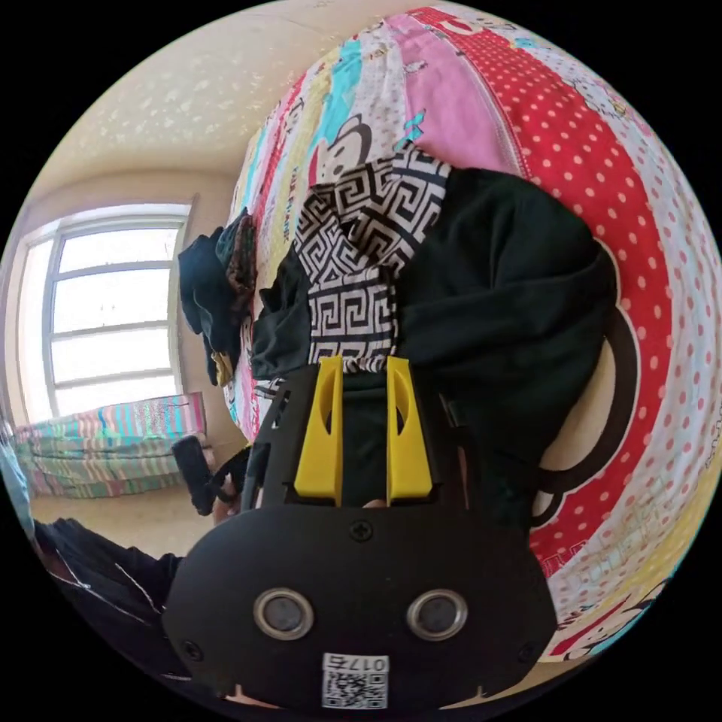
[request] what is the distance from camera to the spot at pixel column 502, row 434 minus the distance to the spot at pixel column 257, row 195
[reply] -0.318 m.
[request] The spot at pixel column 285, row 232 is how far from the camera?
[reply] 0.275 m.
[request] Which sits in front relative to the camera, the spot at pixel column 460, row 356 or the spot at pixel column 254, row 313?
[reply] The spot at pixel column 460, row 356.
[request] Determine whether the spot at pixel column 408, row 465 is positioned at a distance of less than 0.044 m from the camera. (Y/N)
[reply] N.
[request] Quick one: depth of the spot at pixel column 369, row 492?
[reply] 0.200 m.
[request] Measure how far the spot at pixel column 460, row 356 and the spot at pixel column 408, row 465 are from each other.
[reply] 0.081 m.
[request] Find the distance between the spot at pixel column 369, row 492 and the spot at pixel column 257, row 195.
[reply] 0.711 m.
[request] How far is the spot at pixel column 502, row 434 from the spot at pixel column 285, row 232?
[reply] 0.362 m.
